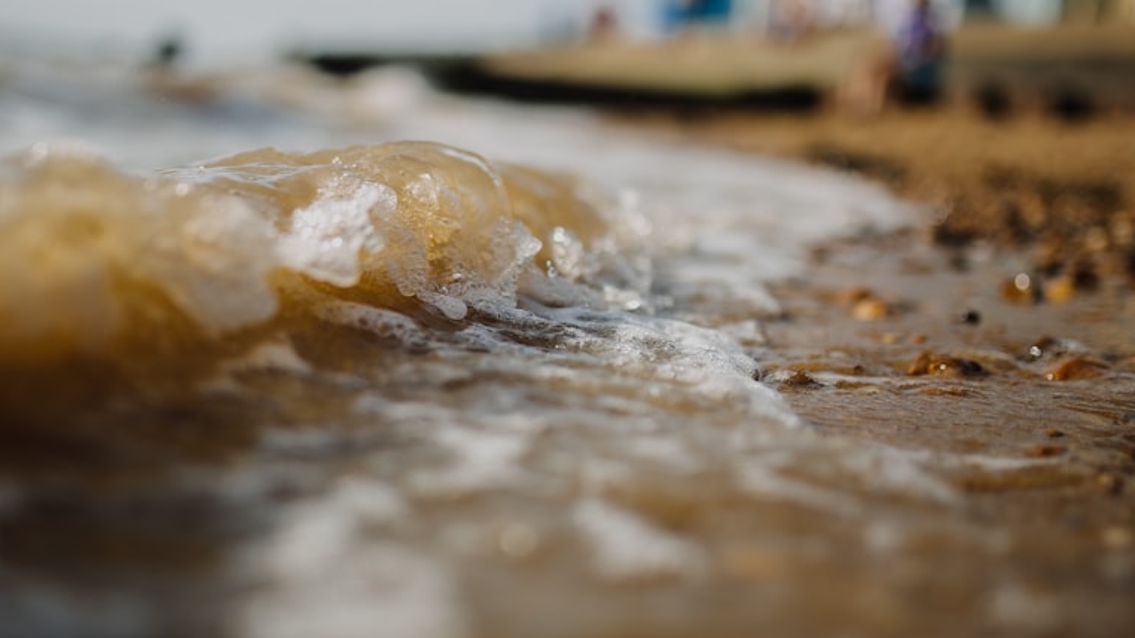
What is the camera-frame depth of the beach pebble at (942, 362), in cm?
275.8
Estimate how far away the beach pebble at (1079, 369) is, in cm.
276.6
